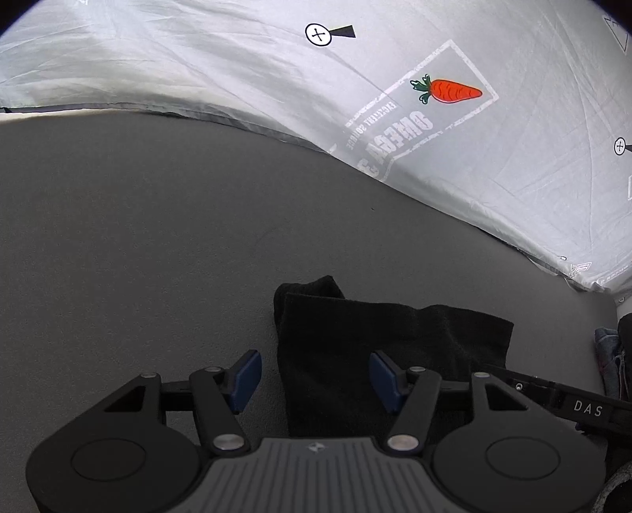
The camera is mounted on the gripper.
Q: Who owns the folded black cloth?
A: I can't tell from the photo who owns it.
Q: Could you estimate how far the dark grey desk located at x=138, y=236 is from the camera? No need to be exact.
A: ~19 cm
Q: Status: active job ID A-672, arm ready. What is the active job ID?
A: A-672
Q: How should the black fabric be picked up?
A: Pinch a raised fold of the fabric gently between the fingers and lift it slowly.
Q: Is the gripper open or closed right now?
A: The gripper is open, with a clear gap between its two fingers.
